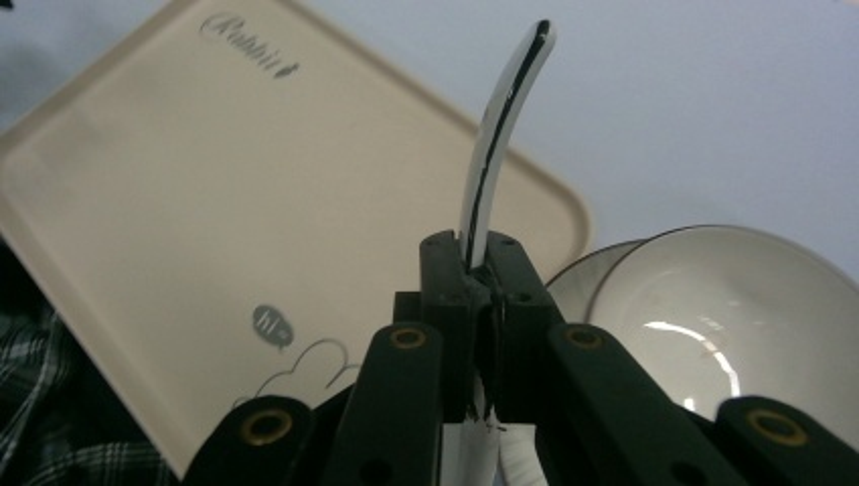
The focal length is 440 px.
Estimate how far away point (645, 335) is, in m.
0.210
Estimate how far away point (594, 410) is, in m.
0.057
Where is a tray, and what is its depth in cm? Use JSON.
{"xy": [233, 173], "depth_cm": 30.6}
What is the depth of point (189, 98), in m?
0.332
